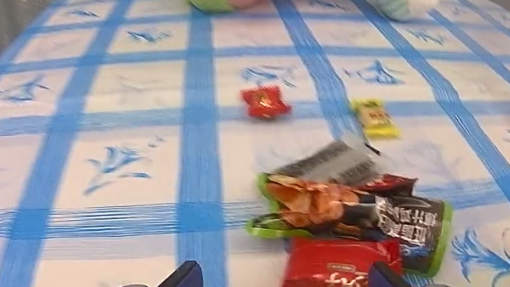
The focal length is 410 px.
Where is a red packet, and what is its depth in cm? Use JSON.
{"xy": [330, 280], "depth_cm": 18.8}
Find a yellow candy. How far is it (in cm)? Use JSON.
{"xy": [375, 118], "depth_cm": 32.9}
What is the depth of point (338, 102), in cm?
35.2
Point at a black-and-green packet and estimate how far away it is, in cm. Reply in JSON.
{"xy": [353, 215], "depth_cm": 21.4}
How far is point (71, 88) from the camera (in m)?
0.345
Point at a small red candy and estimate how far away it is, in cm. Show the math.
Location: (265, 101)
Edges: (245, 106), (284, 99)
Span in the image = √((284 - 245)² + (106 - 99)²) = 40 px
Actual span ≈ 3.3 cm
Depth = focal length · actual span / span in the image = 410 · 3.3 / 40 = 33.8 cm
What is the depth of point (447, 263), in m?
0.232
